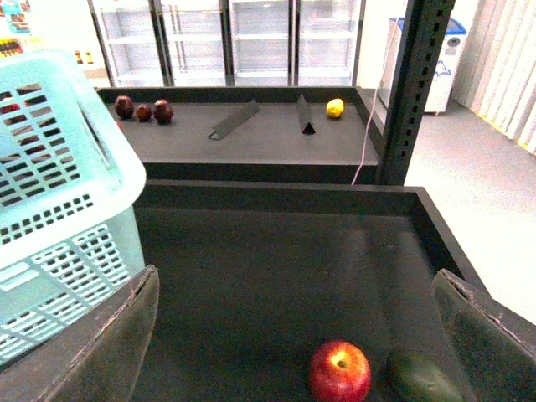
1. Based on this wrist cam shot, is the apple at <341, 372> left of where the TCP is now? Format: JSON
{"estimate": false}
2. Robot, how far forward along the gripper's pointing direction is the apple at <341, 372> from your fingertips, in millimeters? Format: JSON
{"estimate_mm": 183}
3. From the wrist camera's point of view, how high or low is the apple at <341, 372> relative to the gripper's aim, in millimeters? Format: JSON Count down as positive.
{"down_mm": 326}
